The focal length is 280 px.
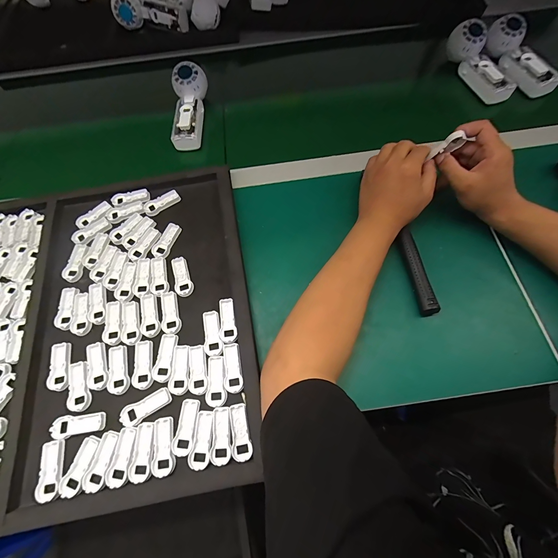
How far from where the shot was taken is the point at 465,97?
54.6 cm

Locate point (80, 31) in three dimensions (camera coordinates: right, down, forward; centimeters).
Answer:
(-43.3, -54.2, 61.5)

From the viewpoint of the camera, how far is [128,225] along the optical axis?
0.418 meters

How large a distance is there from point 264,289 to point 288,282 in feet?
0.116

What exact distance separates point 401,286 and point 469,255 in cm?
11.4

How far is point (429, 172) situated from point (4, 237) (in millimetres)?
610

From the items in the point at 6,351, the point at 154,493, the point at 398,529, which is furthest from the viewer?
the point at 6,351

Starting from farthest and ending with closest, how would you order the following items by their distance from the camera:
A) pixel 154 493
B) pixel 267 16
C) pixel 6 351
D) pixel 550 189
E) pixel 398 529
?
pixel 267 16 > pixel 550 189 > pixel 6 351 > pixel 154 493 > pixel 398 529

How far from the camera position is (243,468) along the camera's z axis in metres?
0.292

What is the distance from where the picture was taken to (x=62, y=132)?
70.1 cm

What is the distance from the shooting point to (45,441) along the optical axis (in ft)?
1.014

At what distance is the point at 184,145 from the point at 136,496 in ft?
1.630

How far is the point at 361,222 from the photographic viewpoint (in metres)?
0.361

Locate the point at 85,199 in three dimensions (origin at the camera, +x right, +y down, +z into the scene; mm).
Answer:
(-300, -123, 434)

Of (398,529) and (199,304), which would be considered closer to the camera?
(398,529)

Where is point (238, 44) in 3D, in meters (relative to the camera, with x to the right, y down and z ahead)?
(-0.090, -0.517, 0.620)

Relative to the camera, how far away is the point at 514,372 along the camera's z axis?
0.331 meters

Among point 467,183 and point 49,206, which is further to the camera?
point 49,206

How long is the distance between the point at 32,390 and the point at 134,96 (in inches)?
25.26

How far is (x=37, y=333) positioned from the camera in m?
0.358

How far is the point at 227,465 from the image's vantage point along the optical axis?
0.296 metres

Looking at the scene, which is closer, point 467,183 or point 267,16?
point 467,183

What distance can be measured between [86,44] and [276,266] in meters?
0.660
